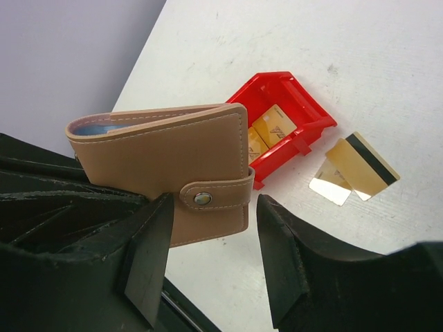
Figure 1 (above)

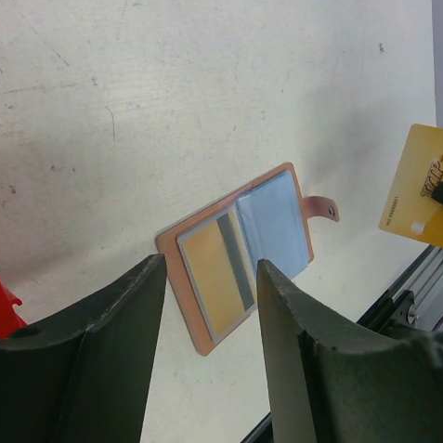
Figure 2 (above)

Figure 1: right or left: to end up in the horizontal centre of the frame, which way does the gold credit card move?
left

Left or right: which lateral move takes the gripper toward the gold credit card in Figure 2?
right

